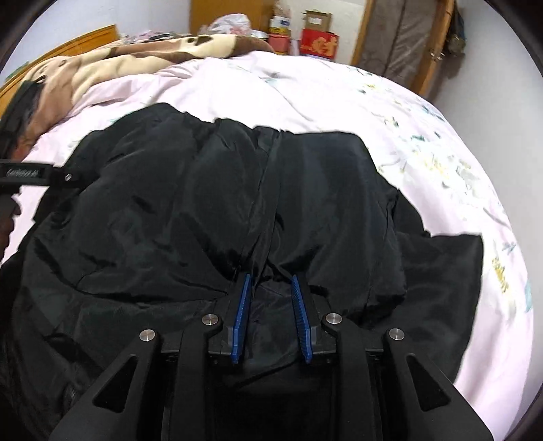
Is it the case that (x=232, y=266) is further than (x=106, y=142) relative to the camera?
No

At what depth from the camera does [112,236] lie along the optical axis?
0.110 meters

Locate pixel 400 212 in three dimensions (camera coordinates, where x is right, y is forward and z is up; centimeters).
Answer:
(11.5, 15.8, 1.4)

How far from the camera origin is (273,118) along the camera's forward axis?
0.930ft

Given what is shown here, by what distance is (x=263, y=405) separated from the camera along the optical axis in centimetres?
6.8

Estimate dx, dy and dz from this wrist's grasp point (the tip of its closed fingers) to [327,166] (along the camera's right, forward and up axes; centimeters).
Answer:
(4.1, 1.5, 8.2)

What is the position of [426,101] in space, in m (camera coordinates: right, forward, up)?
(0.645, 0.556, 0.526)

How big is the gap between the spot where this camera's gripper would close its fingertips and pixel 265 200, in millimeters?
54

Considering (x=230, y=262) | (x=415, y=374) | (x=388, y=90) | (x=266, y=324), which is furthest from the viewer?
(x=388, y=90)

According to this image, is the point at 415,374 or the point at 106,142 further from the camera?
the point at 106,142

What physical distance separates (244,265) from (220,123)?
0.402ft

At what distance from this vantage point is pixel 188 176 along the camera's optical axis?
0.128 meters

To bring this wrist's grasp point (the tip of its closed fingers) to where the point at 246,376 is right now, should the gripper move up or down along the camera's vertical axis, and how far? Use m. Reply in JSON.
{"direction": "down", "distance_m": 0.027}

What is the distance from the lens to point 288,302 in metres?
0.107

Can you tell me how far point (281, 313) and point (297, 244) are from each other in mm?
40

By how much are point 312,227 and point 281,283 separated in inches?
1.49

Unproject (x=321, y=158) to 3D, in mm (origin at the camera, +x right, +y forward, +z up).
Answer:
(38, 149, 52)

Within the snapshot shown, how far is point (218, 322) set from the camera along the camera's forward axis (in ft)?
0.231

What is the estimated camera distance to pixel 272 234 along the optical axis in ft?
0.402

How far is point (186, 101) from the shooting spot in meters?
0.316

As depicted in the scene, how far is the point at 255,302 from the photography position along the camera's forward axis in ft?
0.348

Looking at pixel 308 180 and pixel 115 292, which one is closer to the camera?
pixel 115 292

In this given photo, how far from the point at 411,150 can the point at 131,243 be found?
0.381 metres

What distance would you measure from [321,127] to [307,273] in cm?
24.7

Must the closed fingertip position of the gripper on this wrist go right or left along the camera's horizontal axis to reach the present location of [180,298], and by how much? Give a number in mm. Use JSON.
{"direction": "left", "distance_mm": 52}

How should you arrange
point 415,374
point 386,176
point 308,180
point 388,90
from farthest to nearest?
point 388,90 → point 386,176 → point 308,180 → point 415,374

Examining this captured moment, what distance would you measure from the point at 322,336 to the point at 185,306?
2.95 inches
